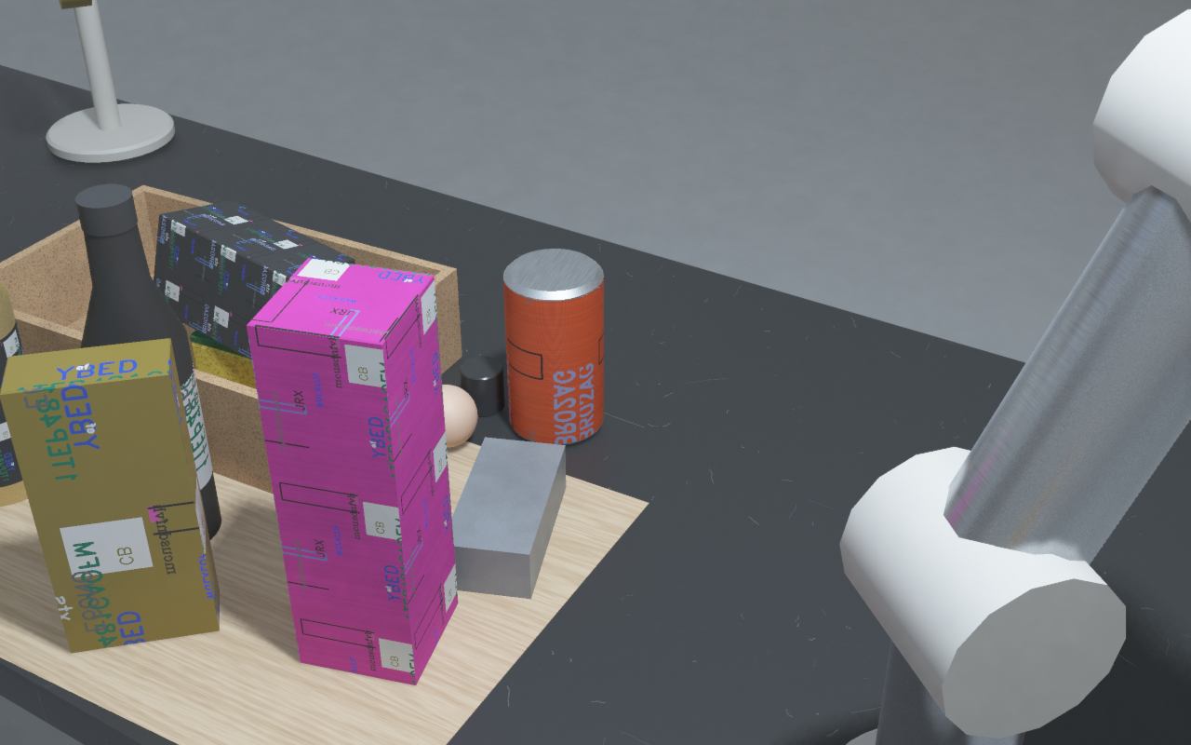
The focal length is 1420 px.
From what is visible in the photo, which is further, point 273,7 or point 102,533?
point 273,7

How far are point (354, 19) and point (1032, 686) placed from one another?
10.600 feet

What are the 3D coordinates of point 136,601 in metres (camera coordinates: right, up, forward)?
(-0.257, -0.128, 0.796)

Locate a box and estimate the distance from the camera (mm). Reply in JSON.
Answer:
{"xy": [358, 464], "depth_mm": 707}

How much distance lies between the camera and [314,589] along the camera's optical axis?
0.763m

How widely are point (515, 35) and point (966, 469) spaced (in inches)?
118.22

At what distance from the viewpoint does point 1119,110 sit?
20.94 inches

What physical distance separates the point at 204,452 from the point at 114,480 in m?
0.115

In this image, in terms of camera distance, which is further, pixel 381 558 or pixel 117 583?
pixel 117 583

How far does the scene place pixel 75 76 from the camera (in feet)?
10.562

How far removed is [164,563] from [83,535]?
47mm

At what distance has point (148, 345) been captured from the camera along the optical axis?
29.38 inches

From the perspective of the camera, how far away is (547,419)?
37.64 inches

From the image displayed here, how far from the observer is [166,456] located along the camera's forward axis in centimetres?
75.0

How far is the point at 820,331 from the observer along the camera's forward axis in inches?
43.24

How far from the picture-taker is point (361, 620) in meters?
0.767

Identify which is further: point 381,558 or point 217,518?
point 217,518

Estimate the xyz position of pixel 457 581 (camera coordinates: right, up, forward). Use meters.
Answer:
(-0.082, -0.124, 0.846)
